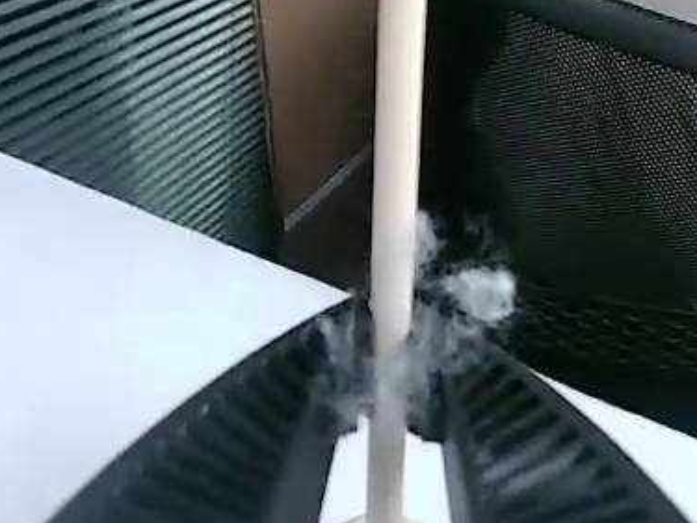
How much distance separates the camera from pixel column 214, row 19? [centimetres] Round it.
Approx. 115 cm
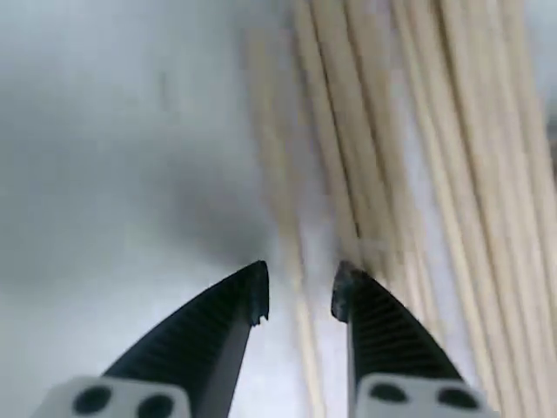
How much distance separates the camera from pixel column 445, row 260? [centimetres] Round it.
Approx. 13 cm
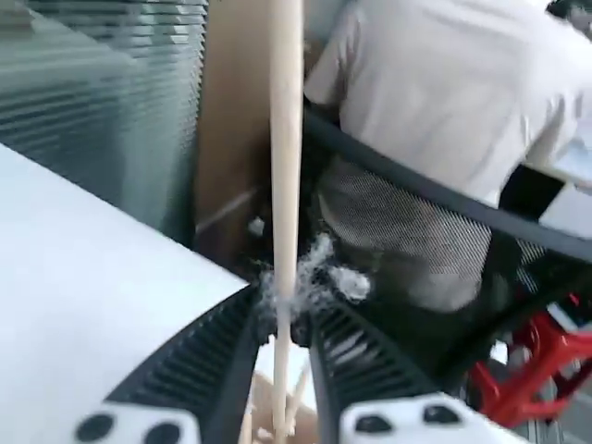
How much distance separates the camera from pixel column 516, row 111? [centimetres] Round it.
Approx. 63 cm
